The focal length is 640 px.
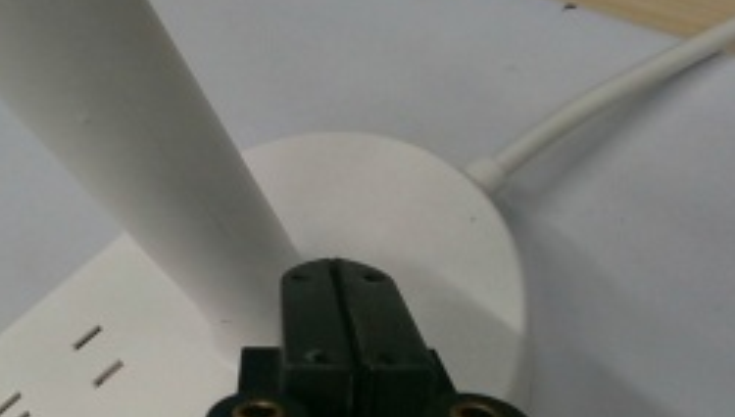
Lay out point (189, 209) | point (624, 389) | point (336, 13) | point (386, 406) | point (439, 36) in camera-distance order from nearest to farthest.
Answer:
point (386, 406) < point (189, 209) < point (624, 389) < point (439, 36) < point (336, 13)

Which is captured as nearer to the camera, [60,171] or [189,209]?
[189,209]

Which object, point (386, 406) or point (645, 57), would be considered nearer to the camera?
point (386, 406)

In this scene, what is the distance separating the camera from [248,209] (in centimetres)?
10.3

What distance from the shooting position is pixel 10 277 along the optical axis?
20.3 cm

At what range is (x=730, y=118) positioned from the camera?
6.82 inches

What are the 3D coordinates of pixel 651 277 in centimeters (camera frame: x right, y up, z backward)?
(6.2, -1.6, -15.3)

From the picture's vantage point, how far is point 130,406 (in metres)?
0.13

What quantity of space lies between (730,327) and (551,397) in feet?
0.13

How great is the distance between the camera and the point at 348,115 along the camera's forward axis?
209mm

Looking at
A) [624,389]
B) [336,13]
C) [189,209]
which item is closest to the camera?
[189,209]

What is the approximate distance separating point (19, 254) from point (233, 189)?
15.1 centimetres

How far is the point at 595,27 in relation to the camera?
0.670ft

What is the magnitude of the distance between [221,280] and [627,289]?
0.313 feet

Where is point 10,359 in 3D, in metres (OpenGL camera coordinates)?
(-0.087, -0.037, -0.143)

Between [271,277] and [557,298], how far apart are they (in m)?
0.08

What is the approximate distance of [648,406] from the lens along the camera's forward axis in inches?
5.35

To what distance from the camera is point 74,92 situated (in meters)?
0.07

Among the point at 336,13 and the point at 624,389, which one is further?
the point at 336,13

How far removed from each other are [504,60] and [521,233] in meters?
0.06

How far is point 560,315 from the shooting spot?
0.498ft

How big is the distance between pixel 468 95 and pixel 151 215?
129 mm

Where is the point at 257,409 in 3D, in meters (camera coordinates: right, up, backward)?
(-0.012, -0.022, -0.068)
